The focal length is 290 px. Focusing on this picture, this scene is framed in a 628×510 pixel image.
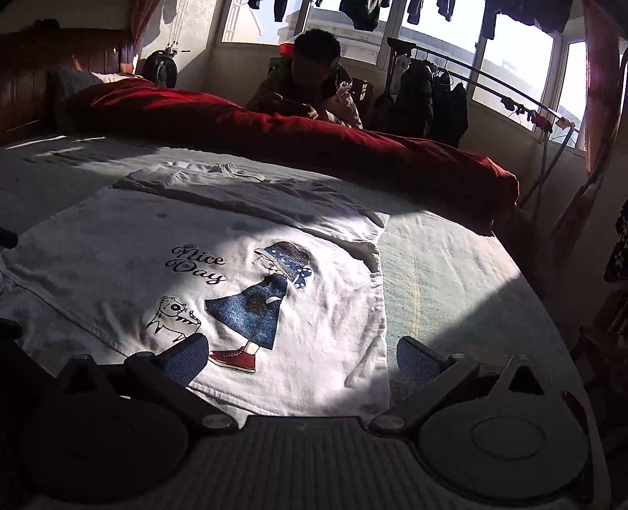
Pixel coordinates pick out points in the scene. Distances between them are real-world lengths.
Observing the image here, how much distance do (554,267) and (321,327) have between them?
1.886 m

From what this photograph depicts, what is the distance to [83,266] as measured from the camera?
0.245m

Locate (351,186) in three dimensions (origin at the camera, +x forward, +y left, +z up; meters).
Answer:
(0.648, -0.107, 0.192)

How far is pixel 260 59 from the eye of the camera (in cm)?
204.4

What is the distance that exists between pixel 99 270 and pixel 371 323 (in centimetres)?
28.1

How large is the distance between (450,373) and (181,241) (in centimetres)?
31.3

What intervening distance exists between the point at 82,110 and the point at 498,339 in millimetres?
1497

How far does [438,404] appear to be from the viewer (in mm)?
62

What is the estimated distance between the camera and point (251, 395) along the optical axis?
0.191 m

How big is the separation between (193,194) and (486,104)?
2501 millimetres

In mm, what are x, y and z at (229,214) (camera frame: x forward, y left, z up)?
(390, 103, 76)

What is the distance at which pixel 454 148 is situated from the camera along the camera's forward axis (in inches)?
30.69

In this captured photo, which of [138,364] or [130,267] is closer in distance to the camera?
[138,364]

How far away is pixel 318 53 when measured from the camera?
844 mm

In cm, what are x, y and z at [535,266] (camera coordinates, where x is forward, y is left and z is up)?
(156.7, -160.4, 2.6)

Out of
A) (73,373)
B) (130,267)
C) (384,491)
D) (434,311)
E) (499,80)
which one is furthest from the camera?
(499,80)

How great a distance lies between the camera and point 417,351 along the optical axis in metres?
0.108

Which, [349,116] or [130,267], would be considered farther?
[349,116]

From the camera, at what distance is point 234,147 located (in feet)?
2.486

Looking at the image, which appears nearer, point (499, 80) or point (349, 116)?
point (349, 116)

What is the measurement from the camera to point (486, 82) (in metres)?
1.687

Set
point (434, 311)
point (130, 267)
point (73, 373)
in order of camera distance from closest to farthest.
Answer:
point (73, 373), point (130, 267), point (434, 311)

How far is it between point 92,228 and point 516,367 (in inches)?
16.68
